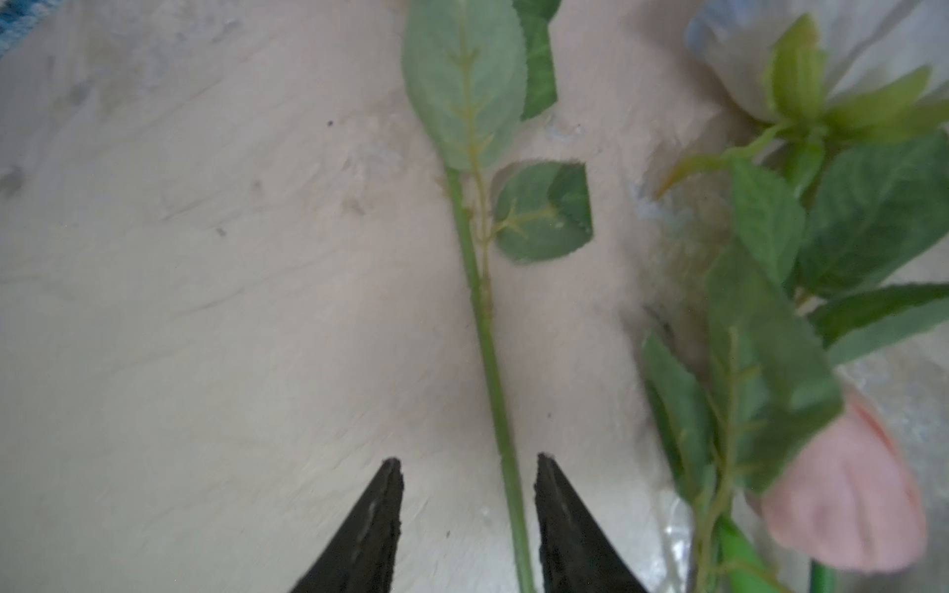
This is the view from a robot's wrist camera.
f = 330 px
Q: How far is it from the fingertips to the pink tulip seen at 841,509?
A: 9.2 centimeters.
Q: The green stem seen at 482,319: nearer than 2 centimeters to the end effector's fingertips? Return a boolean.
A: False
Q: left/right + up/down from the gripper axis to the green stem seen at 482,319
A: 0.7 centimeters right, 2.3 centimeters up.
